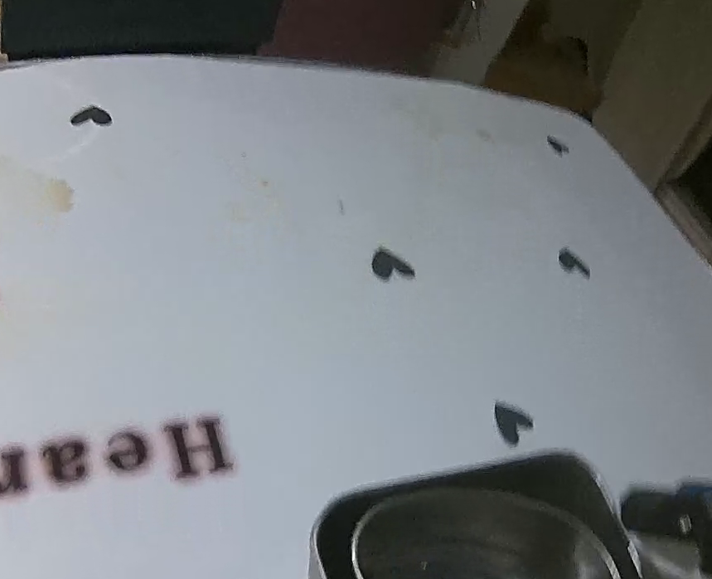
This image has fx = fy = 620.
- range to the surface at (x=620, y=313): 16 in
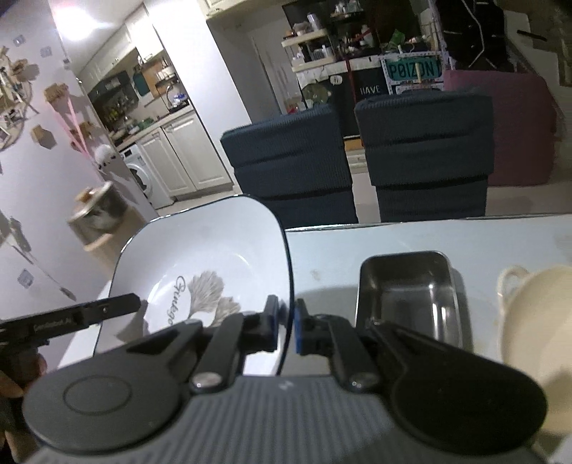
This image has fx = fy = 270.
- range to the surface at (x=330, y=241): 17 in
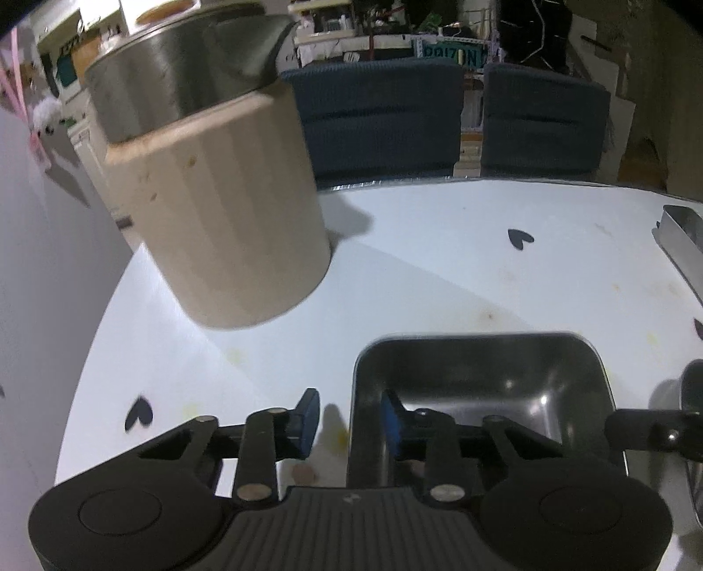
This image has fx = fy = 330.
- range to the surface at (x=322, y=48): 50 in
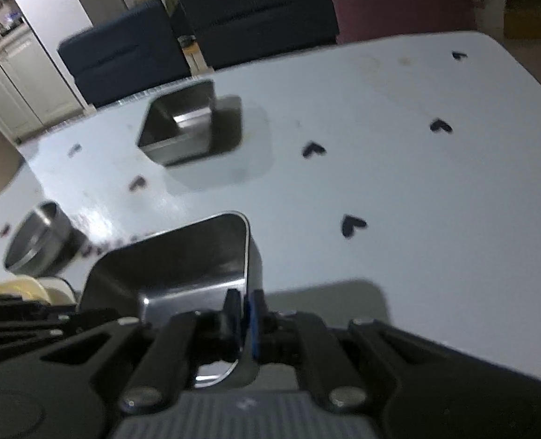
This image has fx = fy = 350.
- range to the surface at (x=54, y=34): 66 in
